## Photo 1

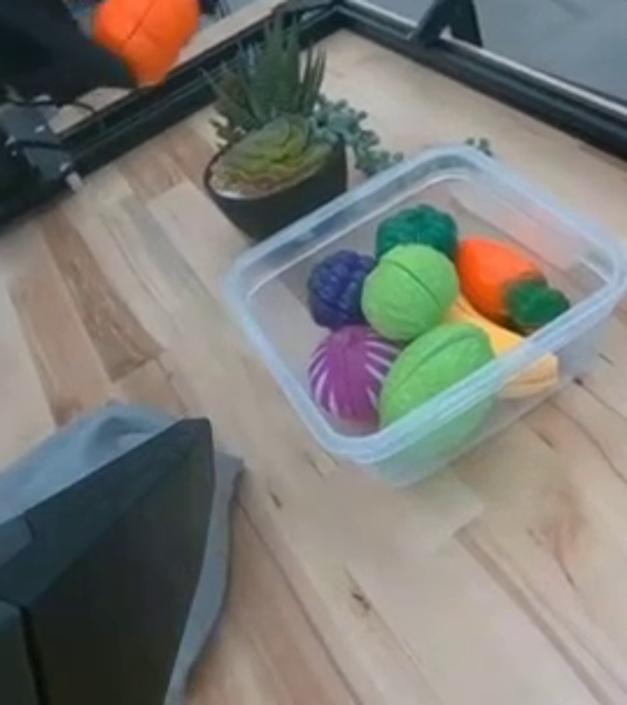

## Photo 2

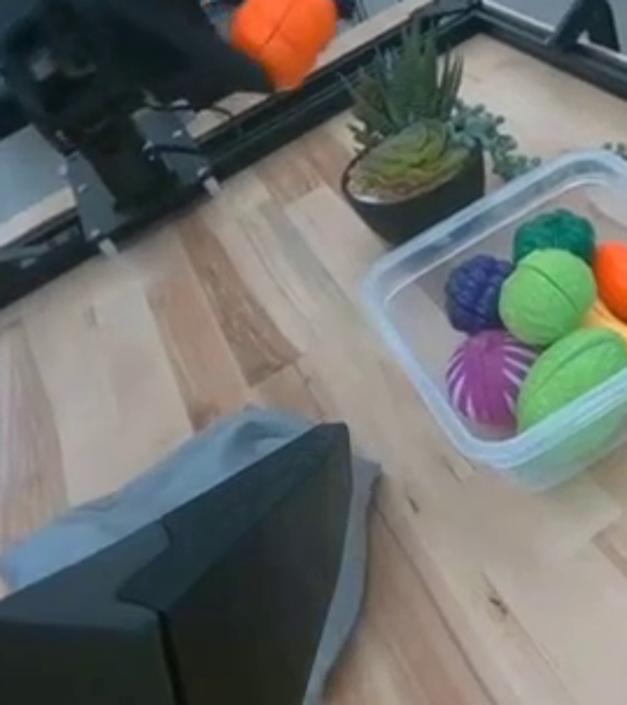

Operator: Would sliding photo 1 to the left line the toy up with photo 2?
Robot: No
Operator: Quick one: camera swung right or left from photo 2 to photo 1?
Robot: Right
